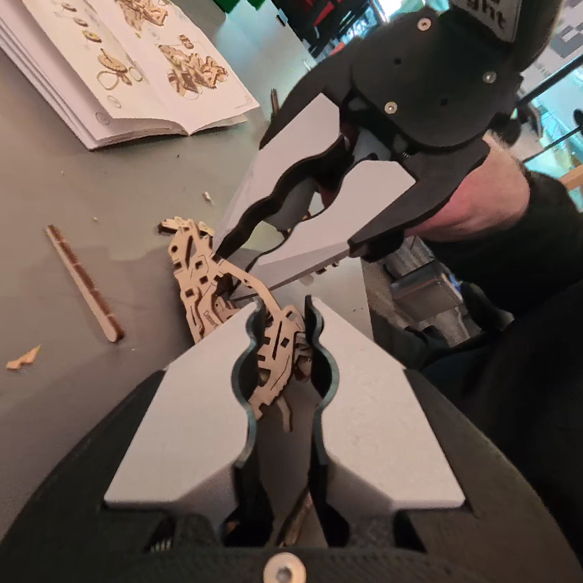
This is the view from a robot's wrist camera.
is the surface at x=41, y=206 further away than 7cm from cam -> yes
